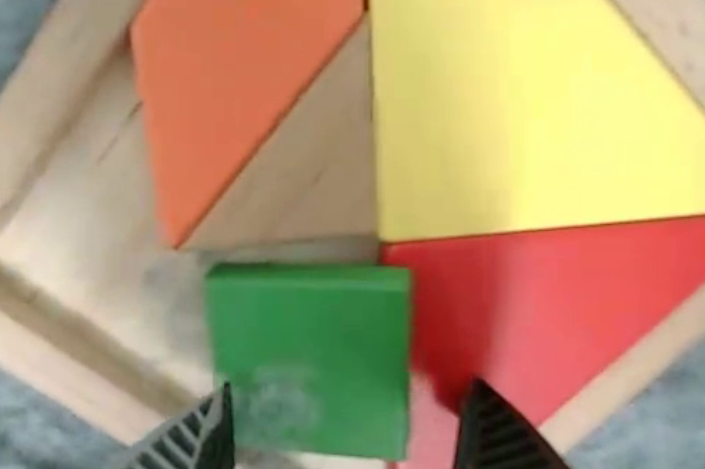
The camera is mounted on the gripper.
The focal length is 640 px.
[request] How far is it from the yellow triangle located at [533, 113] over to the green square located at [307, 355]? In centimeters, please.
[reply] 5.6 cm
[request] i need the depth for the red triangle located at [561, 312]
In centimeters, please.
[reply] The camera is 12.1 cm from the red triangle located at [561, 312].
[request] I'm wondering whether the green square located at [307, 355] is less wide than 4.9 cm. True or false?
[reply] true
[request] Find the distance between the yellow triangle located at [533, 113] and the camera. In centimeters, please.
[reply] Depth: 10.7 cm.
